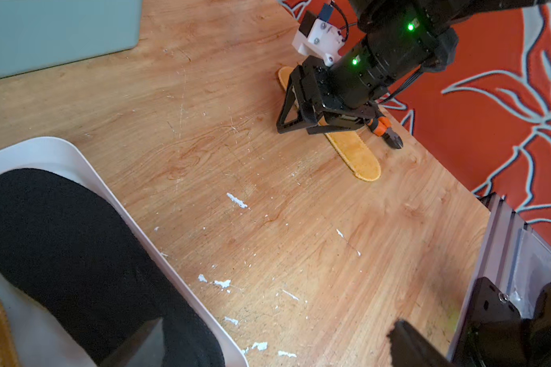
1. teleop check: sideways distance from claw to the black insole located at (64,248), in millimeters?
left 161 mm
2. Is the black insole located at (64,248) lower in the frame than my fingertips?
no
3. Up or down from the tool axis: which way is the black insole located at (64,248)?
down
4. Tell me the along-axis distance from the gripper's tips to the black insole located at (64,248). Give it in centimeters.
10 cm
